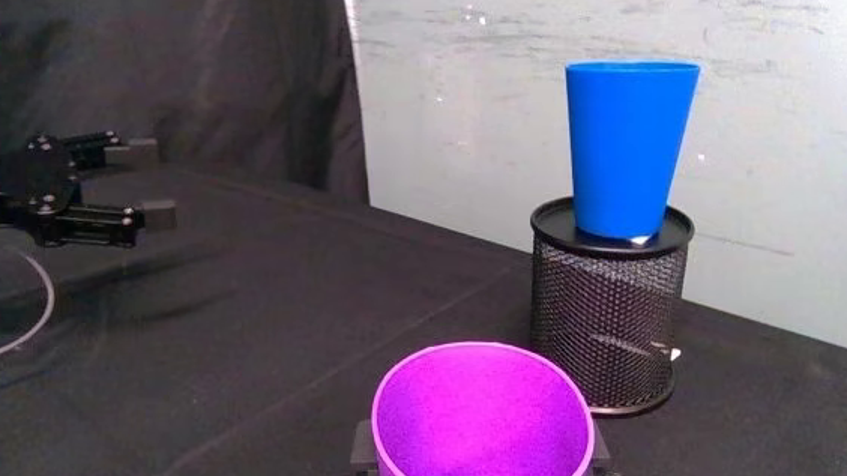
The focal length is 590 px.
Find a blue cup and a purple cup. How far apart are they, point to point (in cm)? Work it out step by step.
Blue cup: pixel (629, 107), depth: about 26.6 cm
Purple cup: pixel (482, 427), depth: about 16.8 cm
Gap across the image: about 13.7 cm
Depth gap = 26.6 - 16.8 = 9.8 cm
Distance = sqrt(gap across the image^2 + depth gap^2) = sqrt(13.7^2 + 9.8^2) = 16.8 cm
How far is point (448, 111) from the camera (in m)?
0.918
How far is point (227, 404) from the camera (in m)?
0.335
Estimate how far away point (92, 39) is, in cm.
75.9
